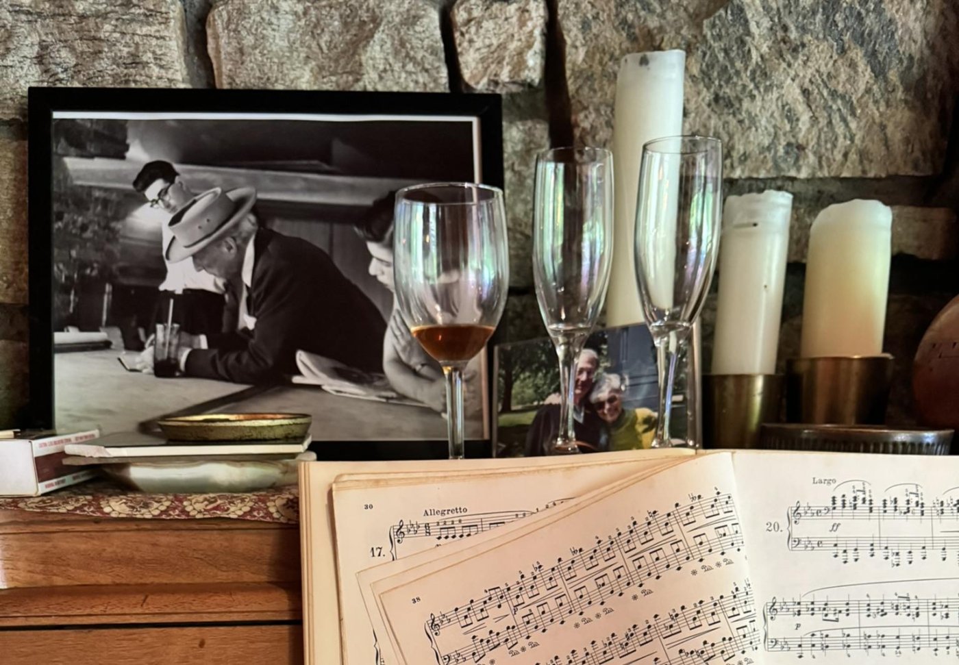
From where the picture was taken, the framed black and white photograph @ [240, 257] is about 76.7 cm away.
In the comparison between the wine glass @ [676, 248] and the tall white pillar candle @ [629, 134], the closer to the camera is the wine glass.
End to end, the framed black and white photograph @ [240, 257] spans about 37.4 cm.
The tall white pillar candle @ [629, 134] is approximately 5.1 cm in width.
At full length, the wine glass @ [676, 248] measures close to 19.6 cm.
For the wine glass @ [676, 248], the width is 5.1 cm.
